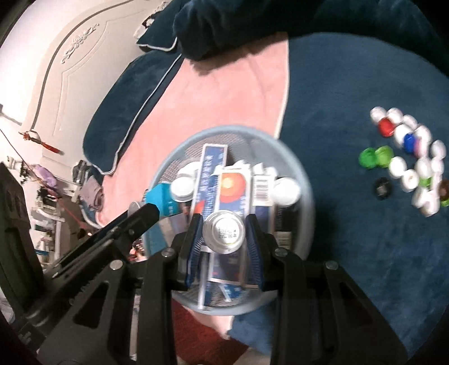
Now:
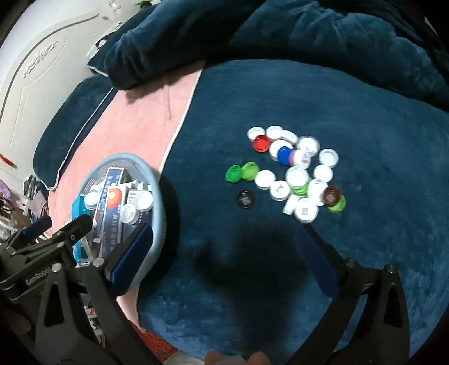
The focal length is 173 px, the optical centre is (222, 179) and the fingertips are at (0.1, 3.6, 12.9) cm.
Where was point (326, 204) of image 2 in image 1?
[440, 198]
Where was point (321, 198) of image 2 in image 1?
[438, 191]
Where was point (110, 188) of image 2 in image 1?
[222, 173]
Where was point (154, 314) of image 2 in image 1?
[255, 325]
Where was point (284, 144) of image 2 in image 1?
[406, 129]
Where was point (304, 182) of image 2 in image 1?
[430, 174]
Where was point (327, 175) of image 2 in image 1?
[441, 168]
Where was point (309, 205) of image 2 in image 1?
[431, 197]
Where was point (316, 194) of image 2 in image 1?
[435, 187]
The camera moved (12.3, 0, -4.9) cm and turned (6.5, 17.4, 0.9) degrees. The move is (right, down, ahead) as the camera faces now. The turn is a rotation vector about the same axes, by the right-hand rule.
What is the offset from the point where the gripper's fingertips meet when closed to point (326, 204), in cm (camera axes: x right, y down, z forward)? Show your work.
Same point in image 1: (440, 198)
Lens distortion: too large to triangulate
Depth by eye ≈ 21.3 cm
Right of the camera ≈ 14.9 cm
Down from the camera ≈ 3.7 cm
From the fingertips = (right, down, depth) - fingertips = (14.9, 3.7, 21.3) - (0.1, 3.6, 12.9) = (14.8, 0.1, 8.4) cm
Would the fingertips close on that exact spot? no
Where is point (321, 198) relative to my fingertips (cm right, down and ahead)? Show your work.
Same point in image 1: (438, 191)
Lens distortion: too large to triangulate
Depth by eye ≈ 21.3 cm
Right of the camera ≈ 14.0 cm
Down from the camera ≈ 2.8 cm
From the fingertips = (right, down, depth) - fingertips = (14.0, 2.8, 21.3) - (0.1, 3.6, 12.9) = (13.9, -0.8, 8.4) cm
Would the fingertips close on that exact spot? no
